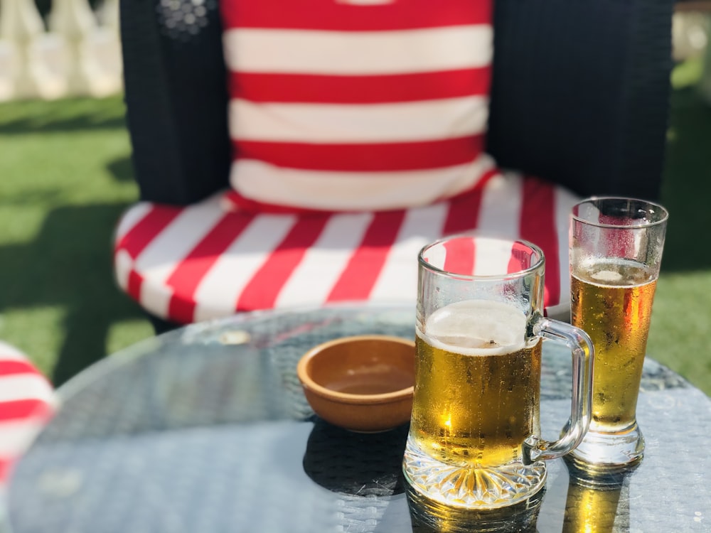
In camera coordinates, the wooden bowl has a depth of 88.5 centimetres.
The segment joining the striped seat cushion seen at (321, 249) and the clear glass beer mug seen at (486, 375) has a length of 56.6 centimetres.
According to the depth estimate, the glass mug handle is 74.8 centimetres from the camera.
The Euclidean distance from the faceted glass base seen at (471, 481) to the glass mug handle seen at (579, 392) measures 8.3 centimetres.
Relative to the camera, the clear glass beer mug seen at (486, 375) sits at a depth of 73.7 centimetres.
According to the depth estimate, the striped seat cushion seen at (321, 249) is 128.7 centimetres from the camera.
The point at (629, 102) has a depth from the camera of 130.1 centimetres.
